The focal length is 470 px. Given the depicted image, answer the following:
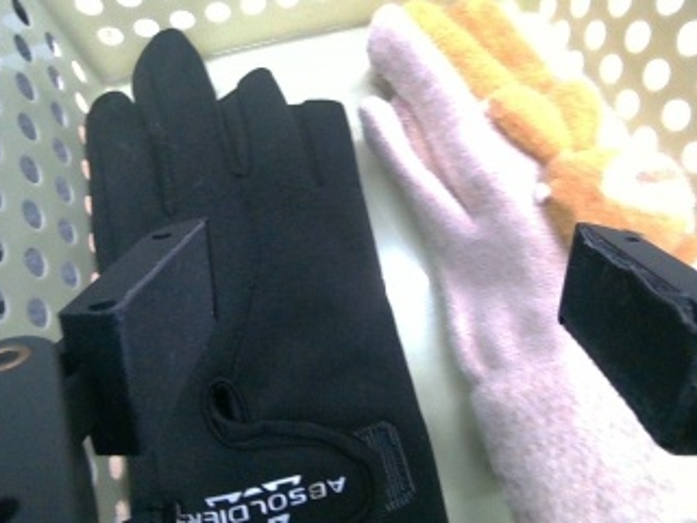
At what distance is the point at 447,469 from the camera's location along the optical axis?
0.532 ft

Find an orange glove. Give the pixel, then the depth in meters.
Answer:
(552,107), 0.149 meters

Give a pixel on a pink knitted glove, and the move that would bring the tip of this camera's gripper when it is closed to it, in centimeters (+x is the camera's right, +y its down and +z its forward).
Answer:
[508,317], offset (3.7, 1.5, 3.4)

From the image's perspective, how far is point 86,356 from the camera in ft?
0.229

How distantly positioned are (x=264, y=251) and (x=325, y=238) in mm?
21

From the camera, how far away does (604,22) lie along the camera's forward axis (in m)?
0.166

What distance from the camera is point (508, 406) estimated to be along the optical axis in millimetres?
139

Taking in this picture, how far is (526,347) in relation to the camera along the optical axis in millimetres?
140

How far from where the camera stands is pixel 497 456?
0.459 feet

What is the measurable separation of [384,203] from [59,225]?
11.4cm

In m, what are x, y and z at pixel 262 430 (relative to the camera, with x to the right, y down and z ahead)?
(-0.025, 0.049, 0.139)

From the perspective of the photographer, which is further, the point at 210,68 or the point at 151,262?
the point at 210,68

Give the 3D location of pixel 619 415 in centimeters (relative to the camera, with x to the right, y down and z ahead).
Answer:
(7.6, 4.3, 13.0)

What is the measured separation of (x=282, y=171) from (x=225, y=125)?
0.103 feet

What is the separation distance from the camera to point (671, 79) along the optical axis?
0.143 meters

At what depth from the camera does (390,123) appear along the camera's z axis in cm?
17.5

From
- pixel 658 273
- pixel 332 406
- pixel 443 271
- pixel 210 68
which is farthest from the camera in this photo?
pixel 210 68

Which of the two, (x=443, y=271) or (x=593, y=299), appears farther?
(x=443, y=271)

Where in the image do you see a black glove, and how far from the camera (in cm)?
(268,295), 15.2 cm

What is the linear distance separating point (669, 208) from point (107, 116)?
185 mm
